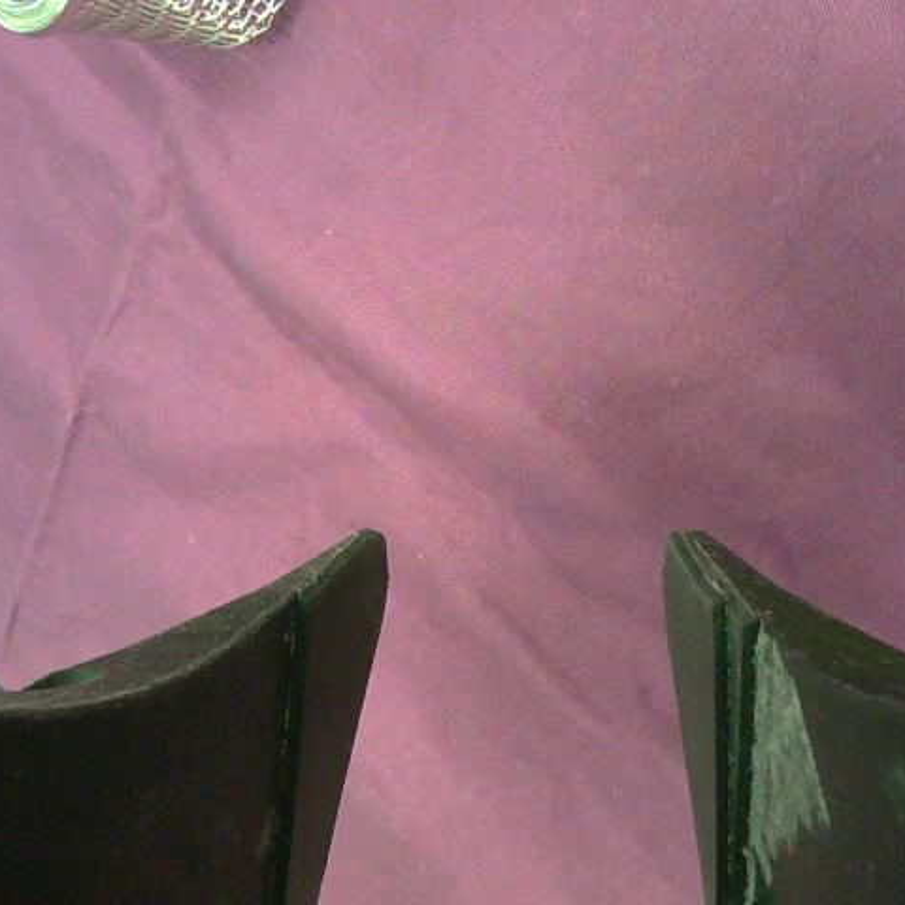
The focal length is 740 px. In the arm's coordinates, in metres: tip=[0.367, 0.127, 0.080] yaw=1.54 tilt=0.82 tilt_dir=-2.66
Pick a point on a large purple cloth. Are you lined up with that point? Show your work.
Large purple cloth: pixel (526, 287)
Where the gripper would land if lowered vertically: (632, 483)
Gap right in the image ≈ -0.032 m
Gap up in the image ≈ 0.053 m
Image right, in the arm's axes = (cos(yaw), sin(yaw)) = (cos(1.54), sin(1.54)) = (0.031, 1.000)
Image up, in the arm's axes = (-sin(yaw), cos(yaw)) = (-1.000, 0.031)
Move = gap right × image right + gap up × image up = -0.032 × (0.031, 1.000) + 0.053 × (-1.000, 0.031) = (-0.054, -0.030) m
New position = tip + move = (0.367, 0.127) + (-0.054, -0.030) = (0.313, 0.097) m
Length of the move = √((-0.054)² + (-0.030)²) = 0.062 m
Lined up (within 0.02 m)? 0.062 ≥ 0.02, so no
